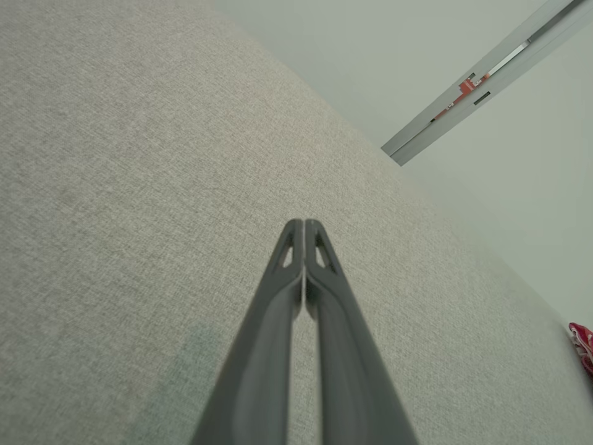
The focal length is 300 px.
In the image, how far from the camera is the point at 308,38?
61.8 cm

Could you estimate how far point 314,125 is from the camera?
320 millimetres

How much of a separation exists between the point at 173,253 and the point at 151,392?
6.5 cm

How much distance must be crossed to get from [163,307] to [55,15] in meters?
0.219

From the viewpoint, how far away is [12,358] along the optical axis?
108 mm

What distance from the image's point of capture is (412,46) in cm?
58.2

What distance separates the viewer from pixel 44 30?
0.596 ft

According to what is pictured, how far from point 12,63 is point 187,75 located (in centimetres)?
11.3

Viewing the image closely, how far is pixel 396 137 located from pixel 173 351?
0.700m

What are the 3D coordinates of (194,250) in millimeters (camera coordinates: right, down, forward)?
(-56, 15, 166)

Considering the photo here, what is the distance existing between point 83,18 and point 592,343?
74.8 cm

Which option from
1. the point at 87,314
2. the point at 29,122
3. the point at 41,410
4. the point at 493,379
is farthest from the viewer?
the point at 493,379

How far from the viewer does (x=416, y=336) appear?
9.24 inches

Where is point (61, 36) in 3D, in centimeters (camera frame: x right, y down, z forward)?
(-15.7, -12.5, 18.8)

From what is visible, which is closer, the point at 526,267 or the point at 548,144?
the point at 548,144

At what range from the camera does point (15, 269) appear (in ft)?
0.389

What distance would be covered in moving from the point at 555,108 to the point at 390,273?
0.628 metres

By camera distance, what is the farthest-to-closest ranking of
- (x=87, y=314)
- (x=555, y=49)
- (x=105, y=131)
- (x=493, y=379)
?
(x=555, y=49)
(x=493, y=379)
(x=105, y=131)
(x=87, y=314)

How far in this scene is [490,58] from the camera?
22.28 inches

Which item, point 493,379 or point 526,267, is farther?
point 526,267

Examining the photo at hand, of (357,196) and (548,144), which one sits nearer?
(357,196)

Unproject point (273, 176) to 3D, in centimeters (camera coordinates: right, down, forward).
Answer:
(-1.7, -3.7, 23.3)

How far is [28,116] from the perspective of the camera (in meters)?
0.148
